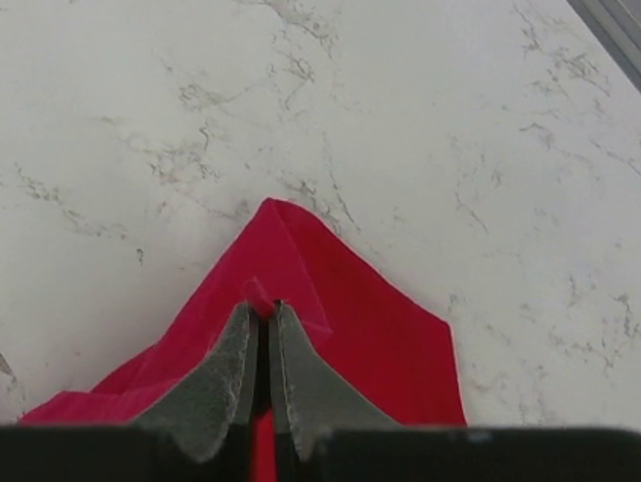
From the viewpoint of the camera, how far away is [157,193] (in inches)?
13.23

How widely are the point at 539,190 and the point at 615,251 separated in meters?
0.05

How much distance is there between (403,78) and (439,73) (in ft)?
0.07

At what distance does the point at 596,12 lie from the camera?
39.6cm

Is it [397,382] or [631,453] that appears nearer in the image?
[631,453]

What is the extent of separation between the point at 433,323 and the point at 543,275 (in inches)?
2.83

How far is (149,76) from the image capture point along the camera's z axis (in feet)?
1.17

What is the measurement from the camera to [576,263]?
1.128ft

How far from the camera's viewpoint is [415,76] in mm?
369

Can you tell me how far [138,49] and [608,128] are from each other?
29.0 centimetres

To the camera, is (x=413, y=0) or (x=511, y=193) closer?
(x=511, y=193)

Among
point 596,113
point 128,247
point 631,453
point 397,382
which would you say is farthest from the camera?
point 596,113

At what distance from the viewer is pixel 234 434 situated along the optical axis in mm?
72

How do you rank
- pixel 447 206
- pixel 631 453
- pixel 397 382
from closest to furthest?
pixel 631 453 < pixel 397 382 < pixel 447 206

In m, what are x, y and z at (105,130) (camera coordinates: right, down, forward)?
(-0.128, -0.066, 0.344)

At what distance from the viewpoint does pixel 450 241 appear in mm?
342

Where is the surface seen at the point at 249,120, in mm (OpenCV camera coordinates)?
(-43, -72, 353)

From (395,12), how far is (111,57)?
18.1 centimetres

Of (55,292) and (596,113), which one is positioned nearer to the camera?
(55,292)

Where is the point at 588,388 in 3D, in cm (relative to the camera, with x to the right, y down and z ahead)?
(14.2, 7.8, 32.5)

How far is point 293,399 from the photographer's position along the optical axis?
3.45 inches

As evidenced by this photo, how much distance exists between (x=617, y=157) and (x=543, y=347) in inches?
4.95

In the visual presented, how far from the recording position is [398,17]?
380 millimetres
